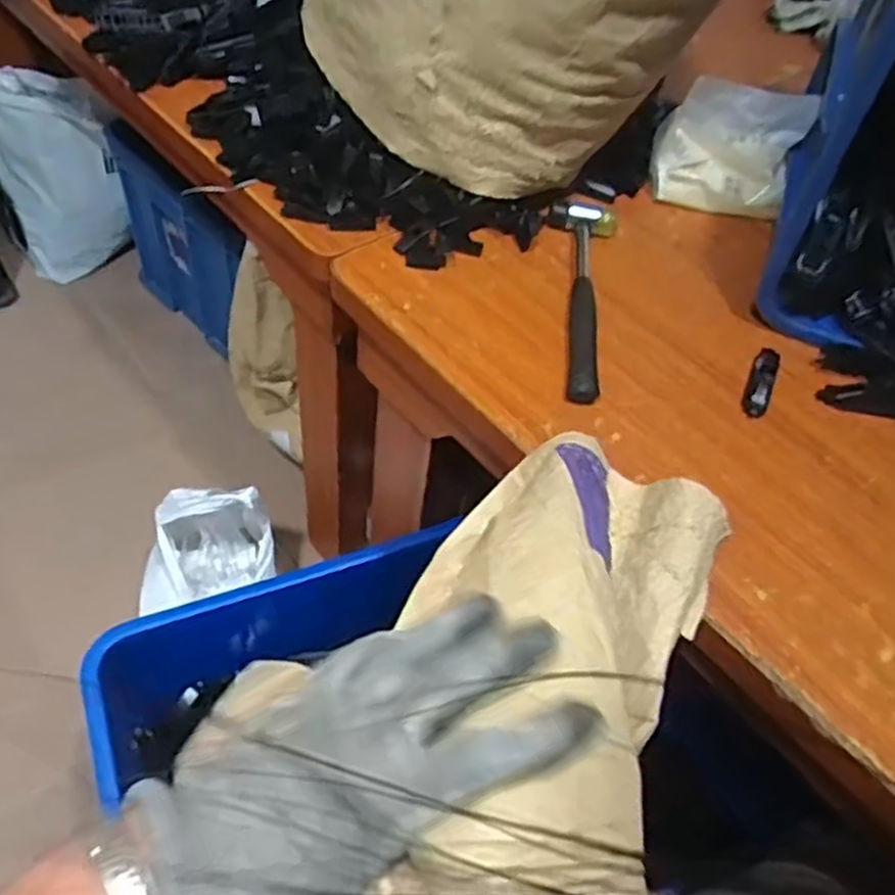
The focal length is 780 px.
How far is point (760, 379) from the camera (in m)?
0.60
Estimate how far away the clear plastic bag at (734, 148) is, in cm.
71.7
